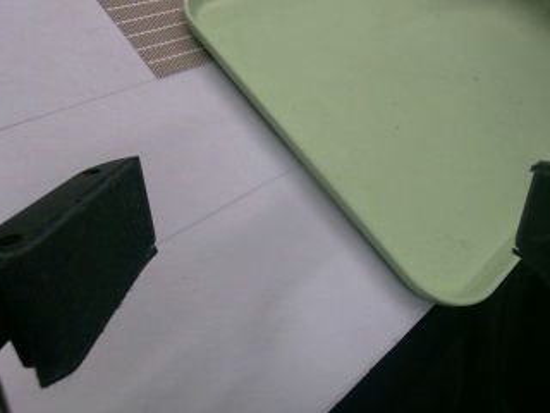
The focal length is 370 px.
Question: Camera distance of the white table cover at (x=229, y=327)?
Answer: Roughly 17.0 centimeters.

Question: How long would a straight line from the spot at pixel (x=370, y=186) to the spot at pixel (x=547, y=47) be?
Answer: Somewhere around 26.9 centimeters.

